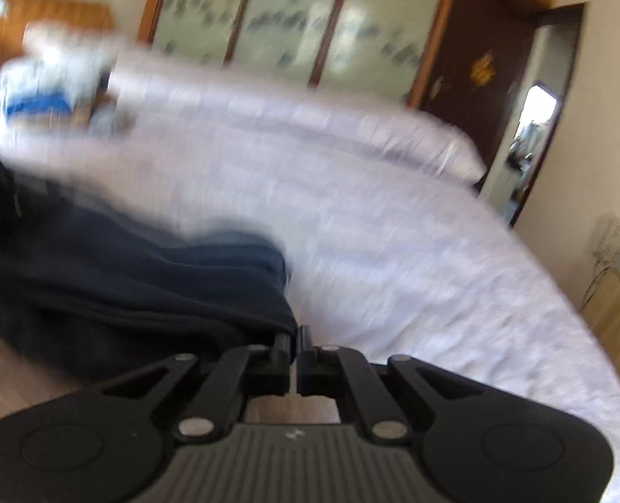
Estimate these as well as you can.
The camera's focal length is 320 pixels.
Query: Distance of pixel (295, 282) from the lens?
a. 0.32 m
b. 1.48 m
c. 0.15 m
d. 0.69 m
Result: a
Query: How far is pixel (76, 37) from pixel (459, 87)?
a. 4.97 m
b. 2.57 m
Result: b
Query: Of pixel (558, 116) and pixel (76, 37), which sits deeper in the scene?
a. pixel (76, 37)
b. pixel (558, 116)
Result: b
